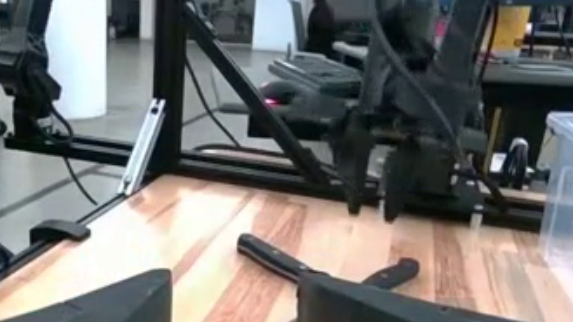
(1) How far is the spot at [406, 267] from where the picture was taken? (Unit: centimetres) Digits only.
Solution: 57
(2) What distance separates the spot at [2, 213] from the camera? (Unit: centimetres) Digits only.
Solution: 235
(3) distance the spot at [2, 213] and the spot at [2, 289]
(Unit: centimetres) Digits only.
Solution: 217
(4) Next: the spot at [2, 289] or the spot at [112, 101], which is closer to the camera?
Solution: spot at [2, 289]
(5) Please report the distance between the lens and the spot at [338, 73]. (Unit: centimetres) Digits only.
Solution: 129
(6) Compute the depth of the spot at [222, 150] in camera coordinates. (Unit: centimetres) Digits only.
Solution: 91
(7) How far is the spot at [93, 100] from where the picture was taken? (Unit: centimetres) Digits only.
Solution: 360
